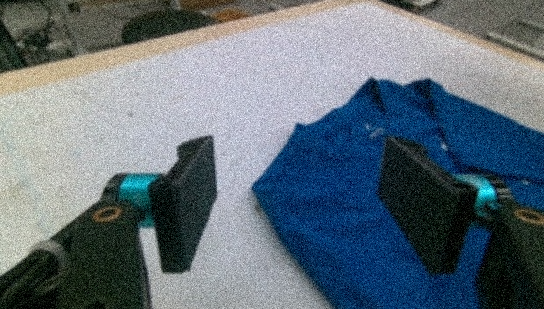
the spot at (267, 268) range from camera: 18 centimeters
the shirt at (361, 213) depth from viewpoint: 21 centimeters
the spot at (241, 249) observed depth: 19 centimeters
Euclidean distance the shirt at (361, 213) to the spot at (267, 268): 8 centimeters
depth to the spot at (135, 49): 36 centimeters
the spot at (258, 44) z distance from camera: 39 centimeters
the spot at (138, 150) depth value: 24 centimeters
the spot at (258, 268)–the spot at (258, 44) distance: 31 centimeters
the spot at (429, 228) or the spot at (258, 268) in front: the spot at (429, 228)
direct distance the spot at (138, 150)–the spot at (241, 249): 12 centimeters
